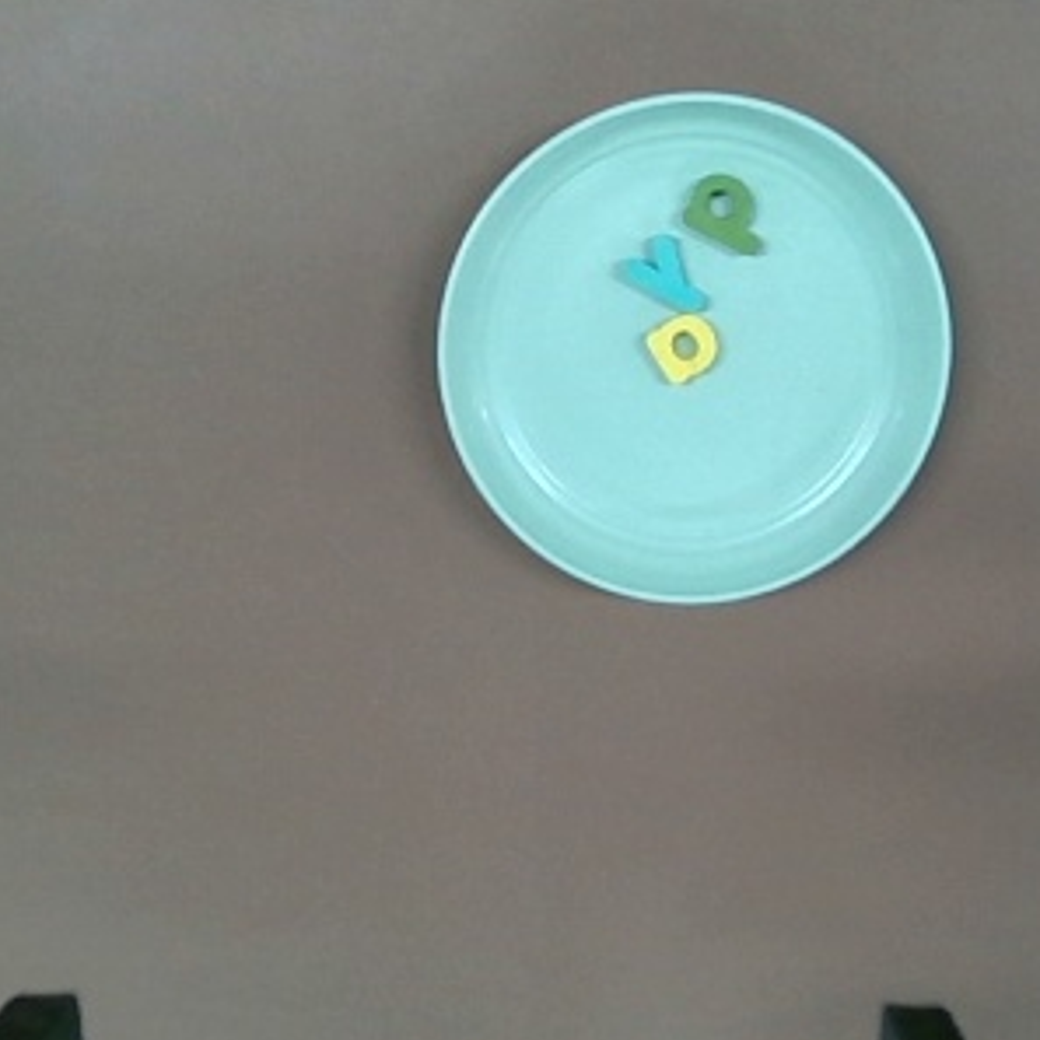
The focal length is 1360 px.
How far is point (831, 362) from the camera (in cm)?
54.6
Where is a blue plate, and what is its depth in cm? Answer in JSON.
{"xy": [681, 449], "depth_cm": 55.9}
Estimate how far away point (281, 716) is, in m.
0.604
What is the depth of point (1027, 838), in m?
0.598
